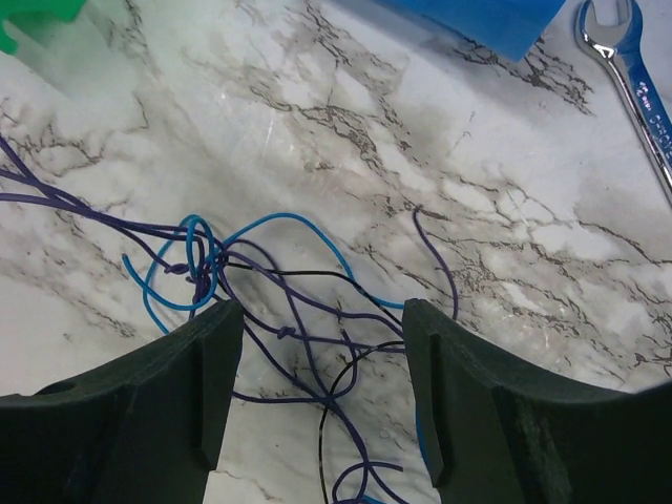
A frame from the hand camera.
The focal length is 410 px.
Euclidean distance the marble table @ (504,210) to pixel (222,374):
13 centimeters
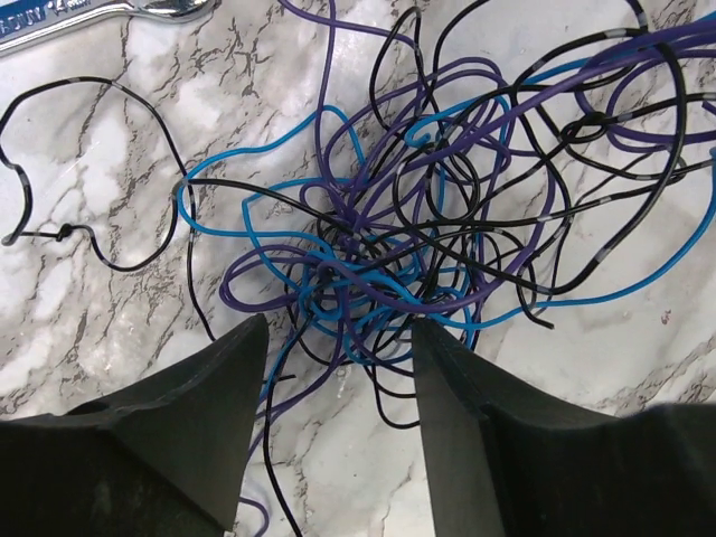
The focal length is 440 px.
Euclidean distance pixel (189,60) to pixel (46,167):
6 centimeters
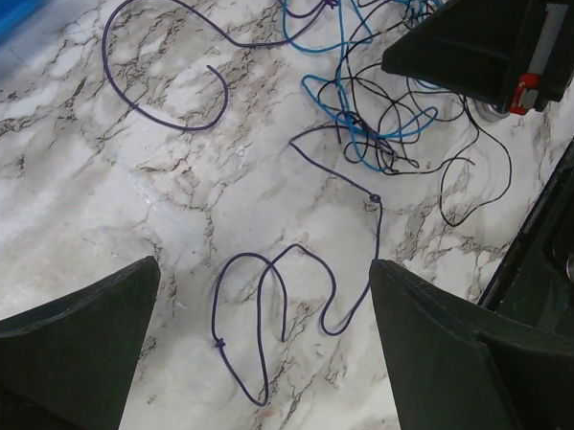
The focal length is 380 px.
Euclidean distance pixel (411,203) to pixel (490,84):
11 centimeters
